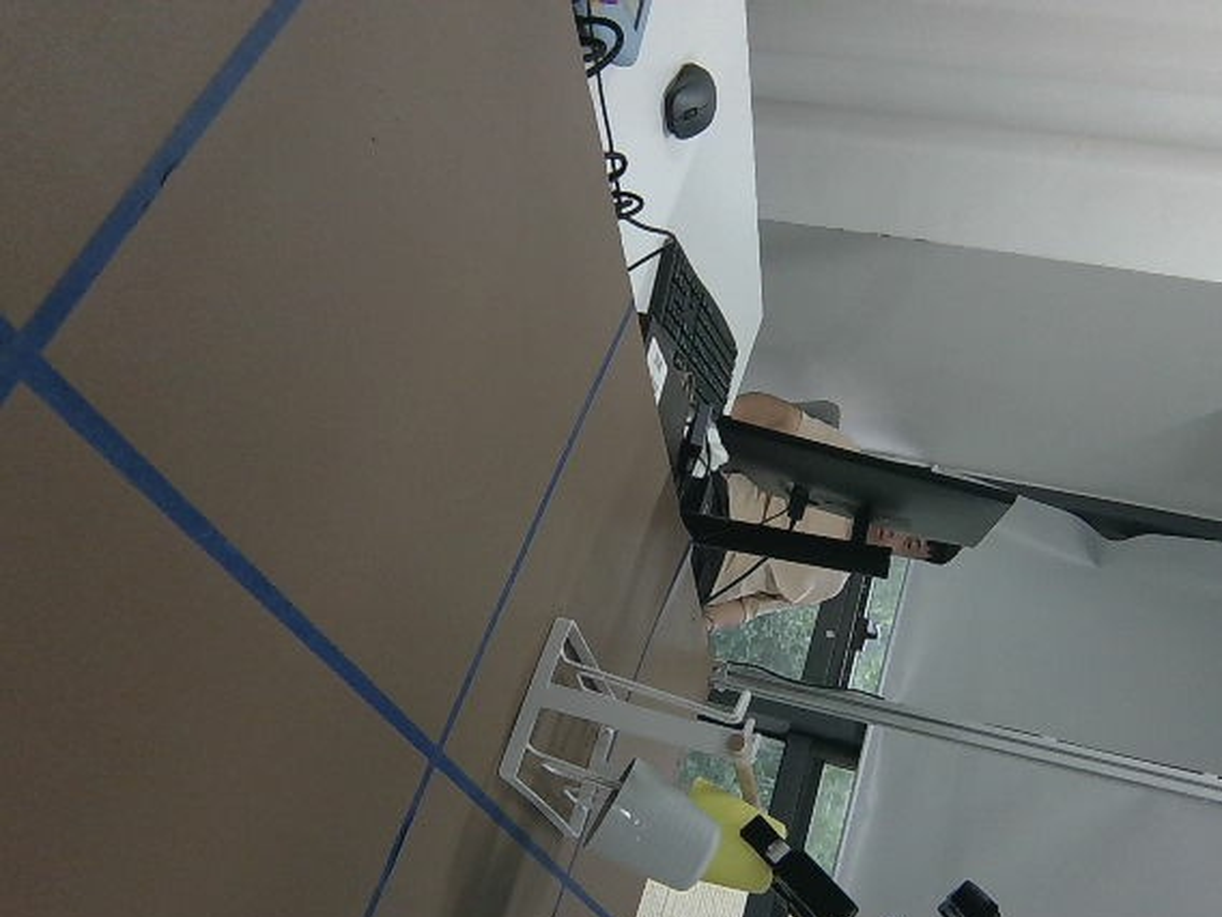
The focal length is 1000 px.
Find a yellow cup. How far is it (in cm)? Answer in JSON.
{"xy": [739, 870], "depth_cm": 79.5}
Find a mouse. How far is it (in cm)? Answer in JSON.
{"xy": [691, 97], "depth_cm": 110.7}
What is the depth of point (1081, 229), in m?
2.306
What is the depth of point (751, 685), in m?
1.441
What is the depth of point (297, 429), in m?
0.433
